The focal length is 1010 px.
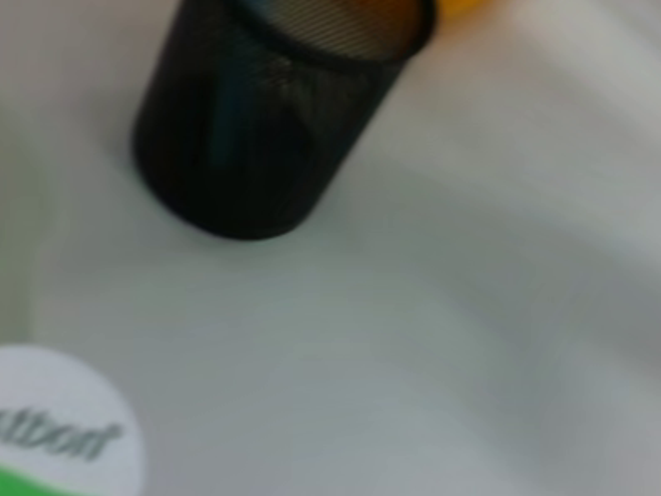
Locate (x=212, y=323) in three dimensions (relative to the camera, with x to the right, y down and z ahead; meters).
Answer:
(-0.043, 0.027, 0.363)

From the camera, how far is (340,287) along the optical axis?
15.57 inches

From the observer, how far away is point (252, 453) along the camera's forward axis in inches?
13.38

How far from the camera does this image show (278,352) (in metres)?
0.367

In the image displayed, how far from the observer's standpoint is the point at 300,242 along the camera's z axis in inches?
15.79

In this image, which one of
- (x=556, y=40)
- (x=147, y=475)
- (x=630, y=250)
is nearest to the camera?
(x=147, y=475)

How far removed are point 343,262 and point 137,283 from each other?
0.087 m

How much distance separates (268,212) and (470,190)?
0.114 meters

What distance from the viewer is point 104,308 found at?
0.349 m

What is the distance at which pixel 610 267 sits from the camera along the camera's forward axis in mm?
462

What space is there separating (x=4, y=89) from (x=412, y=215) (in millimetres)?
174

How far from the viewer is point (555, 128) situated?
1.654ft

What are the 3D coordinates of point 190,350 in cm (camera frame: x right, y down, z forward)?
(-4.9, 3.6, 35.3)

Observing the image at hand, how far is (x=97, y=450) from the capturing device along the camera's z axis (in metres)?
0.129

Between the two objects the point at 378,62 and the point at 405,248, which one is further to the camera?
the point at 405,248

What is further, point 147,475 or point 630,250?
point 630,250

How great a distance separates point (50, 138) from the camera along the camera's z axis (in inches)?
15.07

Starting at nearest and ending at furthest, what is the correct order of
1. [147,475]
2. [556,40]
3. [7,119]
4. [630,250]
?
1. [147,475]
2. [7,119]
3. [630,250]
4. [556,40]

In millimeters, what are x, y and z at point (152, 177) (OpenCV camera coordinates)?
(-67, -27, 381)

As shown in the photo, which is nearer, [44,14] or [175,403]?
[175,403]

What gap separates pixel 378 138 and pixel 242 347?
5.29 inches

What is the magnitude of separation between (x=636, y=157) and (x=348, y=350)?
0.705 ft

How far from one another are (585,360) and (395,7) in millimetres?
166
